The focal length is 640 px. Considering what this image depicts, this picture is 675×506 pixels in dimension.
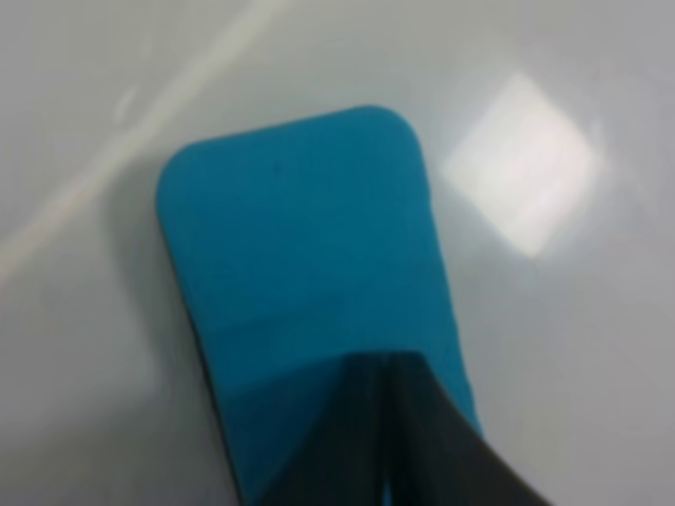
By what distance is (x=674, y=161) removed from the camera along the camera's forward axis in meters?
0.17

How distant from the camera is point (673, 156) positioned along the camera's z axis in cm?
16.5
